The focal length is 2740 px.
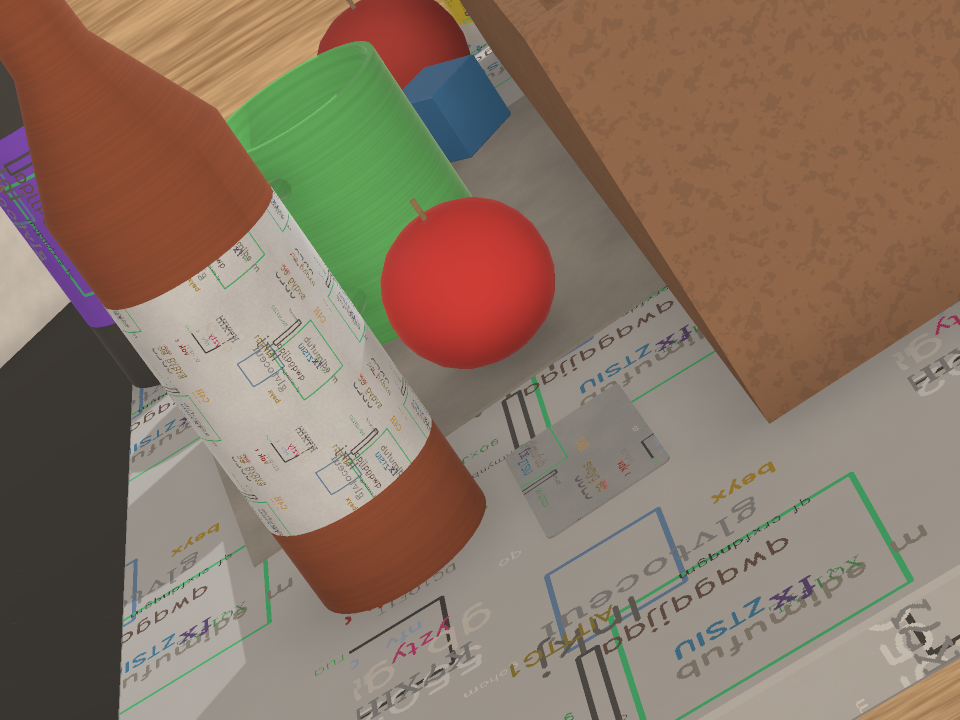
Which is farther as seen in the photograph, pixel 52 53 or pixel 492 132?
pixel 492 132

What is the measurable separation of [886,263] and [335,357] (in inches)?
8.01

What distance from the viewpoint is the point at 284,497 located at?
1.021m

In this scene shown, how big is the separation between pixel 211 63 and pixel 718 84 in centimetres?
94.8

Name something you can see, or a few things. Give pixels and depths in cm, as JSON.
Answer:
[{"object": "cube", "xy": [457, 105], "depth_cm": 140.3}]

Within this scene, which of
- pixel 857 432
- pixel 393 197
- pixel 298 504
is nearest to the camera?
pixel 857 432

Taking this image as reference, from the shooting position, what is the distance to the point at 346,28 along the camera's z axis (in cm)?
145.3

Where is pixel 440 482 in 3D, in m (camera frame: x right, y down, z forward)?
(-0.015, 0.046, 1.036)

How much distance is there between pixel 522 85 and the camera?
4.470 feet

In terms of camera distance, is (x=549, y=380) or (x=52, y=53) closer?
(x=52, y=53)

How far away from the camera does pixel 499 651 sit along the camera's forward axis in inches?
37.64

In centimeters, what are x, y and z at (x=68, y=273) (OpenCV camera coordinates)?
(-20.5, -4.3, 136.4)

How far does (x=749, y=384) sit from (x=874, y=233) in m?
0.069

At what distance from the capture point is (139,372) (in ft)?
4.554

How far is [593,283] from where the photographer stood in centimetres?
117.8

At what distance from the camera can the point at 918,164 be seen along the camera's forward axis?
96.0 centimetres

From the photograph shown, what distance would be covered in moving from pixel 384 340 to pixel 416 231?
122mm

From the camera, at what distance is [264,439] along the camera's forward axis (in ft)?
3.306
